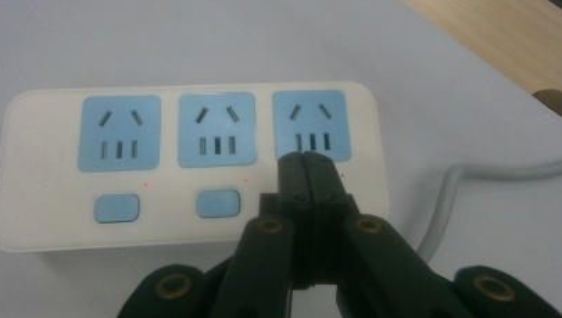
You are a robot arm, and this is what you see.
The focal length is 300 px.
Operator: What's the distance from my viewpoint to the power strip at <190, 163>?
Options: 12.9 centimetres | 8.3 centimetres
Robot: 12.9 centimetres
Operator: Which is the more distant of pixel <182, 131> and pixel <122, 25>?
Options: pixel <182, 131> | pixel <122, 25>
Robot: pixel <122, 25>
Operator: Where along the depth axis is pixel <128, 220>, counting from the camera?
Options: 6.8 centimetres | 3.7 centimetres | 12.3 centimetres
Robot: 12.3 centimetres
Operator: How far from the camera would you say pixel <56, 296> is?
Options: 14.1 centimetres | 30.2 centimetres
Robot: 14.1 centimetres
Operator: What is the true 3D distance from the power strip at <190, 163> to pixel <122, 25>?
Options: 4.9 centimetres | 22.7 centimetres | 10.5 centimetres | 49.0 centimetres
Robot: 10.5 centimetres
